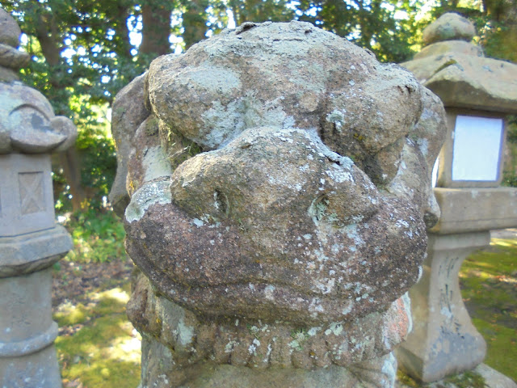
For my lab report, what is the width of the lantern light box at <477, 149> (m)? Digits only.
0.245
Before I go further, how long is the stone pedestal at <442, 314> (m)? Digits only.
0.592
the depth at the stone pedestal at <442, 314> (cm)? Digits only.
243.2
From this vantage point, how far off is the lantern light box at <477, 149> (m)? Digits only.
2.320
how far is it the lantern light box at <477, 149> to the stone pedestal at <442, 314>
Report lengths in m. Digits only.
0.675
